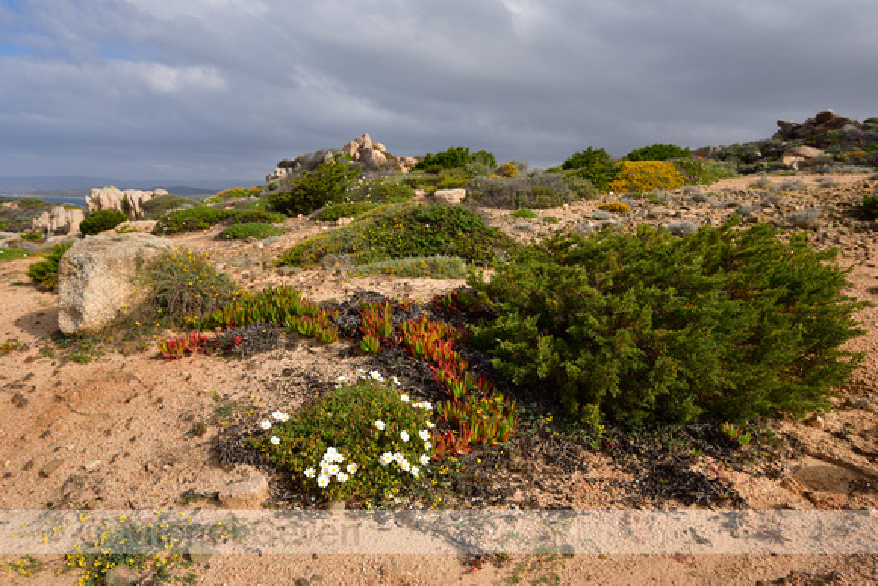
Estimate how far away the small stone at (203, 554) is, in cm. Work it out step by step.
Edges: (187, 552), (216, 552)
Actual size ≈ 19.7 cm
Size in the image = 216 − 187 = 29 px
Focal length ≈ 430 px
Distance from the camera = focal length × actual size / size in the image = 430 × 19.7 / 29 = 292.1 cm
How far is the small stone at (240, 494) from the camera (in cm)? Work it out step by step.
Edges: (218, 493), (268, 493)
Actual size ≈ 39.2 cm
Size in the image = 268 − 218 = 50 px
Distance from the camera = focal length × actual size / size in the image = 430 × 39.2 / 50 = 337.1 cm
